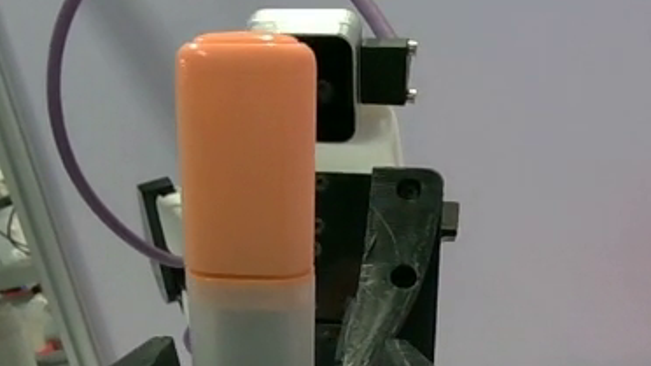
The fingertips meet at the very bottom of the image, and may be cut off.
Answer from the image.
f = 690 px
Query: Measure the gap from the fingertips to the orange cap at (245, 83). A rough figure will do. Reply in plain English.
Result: Something like 61 mm.
